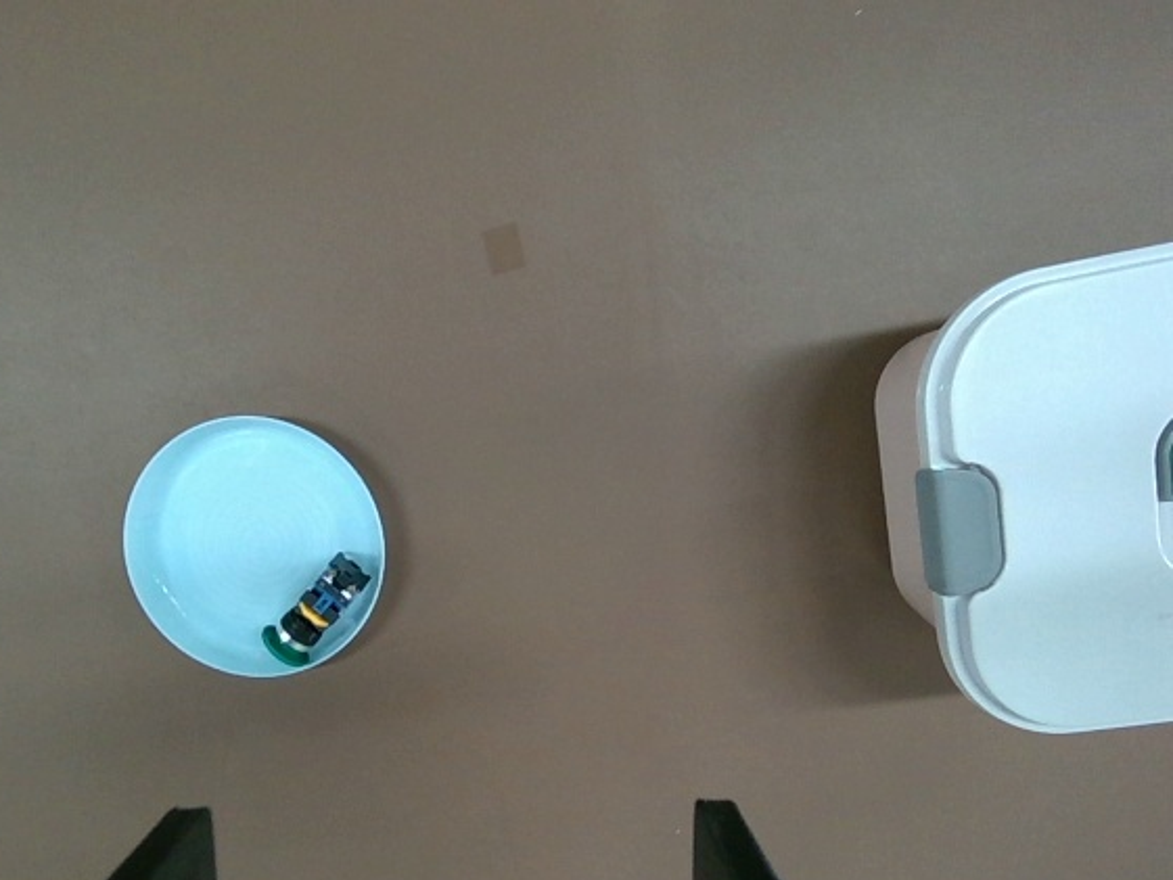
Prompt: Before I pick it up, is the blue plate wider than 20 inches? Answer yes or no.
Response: No.

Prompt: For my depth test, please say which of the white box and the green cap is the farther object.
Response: green cap

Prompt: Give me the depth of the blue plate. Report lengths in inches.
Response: 22.7

